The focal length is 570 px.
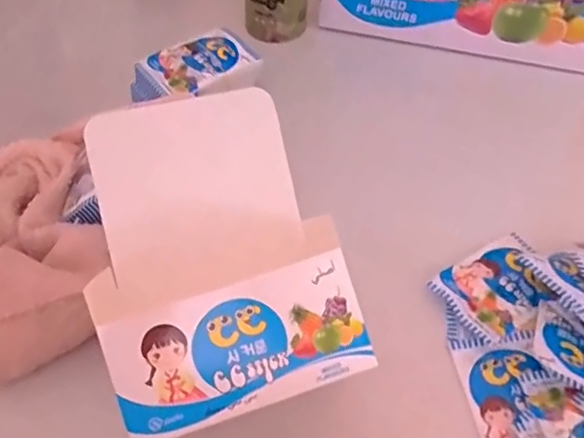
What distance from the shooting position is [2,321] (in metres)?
0.352

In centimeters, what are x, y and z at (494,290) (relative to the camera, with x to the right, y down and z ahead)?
(15.2, 5.4, 43.8)

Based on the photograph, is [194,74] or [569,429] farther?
[194,74]

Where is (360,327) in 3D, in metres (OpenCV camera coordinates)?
(0.038, 0.060, 0.319)

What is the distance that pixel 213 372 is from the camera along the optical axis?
297 millimetres

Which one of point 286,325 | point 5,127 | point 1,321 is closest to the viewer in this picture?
point 286,325

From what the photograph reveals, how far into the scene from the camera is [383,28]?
625mm

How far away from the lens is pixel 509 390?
399 mm

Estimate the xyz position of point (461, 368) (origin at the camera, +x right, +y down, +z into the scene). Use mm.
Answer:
(119, 106, 409)

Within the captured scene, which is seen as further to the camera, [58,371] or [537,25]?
[537,25]

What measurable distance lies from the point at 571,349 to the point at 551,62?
1.082 feet

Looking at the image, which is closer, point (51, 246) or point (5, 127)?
point (51, 246)

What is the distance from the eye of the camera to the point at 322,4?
2.021 feet

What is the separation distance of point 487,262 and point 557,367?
0.096 metres

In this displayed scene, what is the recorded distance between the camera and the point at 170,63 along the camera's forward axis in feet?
1.711

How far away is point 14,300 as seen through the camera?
35.6cm

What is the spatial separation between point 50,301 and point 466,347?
292 millimetres

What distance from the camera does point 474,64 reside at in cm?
62.1

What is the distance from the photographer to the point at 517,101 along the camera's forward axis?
616mm

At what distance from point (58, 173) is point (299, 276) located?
244 millimetres

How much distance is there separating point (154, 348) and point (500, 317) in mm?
262

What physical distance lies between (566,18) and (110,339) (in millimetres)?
521

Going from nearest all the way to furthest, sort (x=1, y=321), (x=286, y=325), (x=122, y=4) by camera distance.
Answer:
(x=286, y=325) → (x=1, y=321) → (x=122, y=4)
